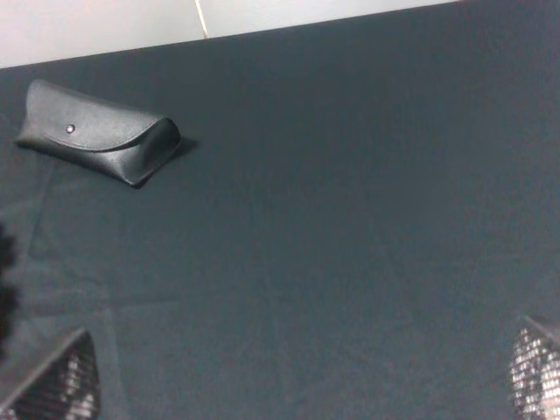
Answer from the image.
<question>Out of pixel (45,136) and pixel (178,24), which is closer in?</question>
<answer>pixel (45,136)</answer>
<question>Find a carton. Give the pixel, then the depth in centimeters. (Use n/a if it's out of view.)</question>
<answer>n/a</answer>
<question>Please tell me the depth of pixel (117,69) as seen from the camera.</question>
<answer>62.6cm</answer>
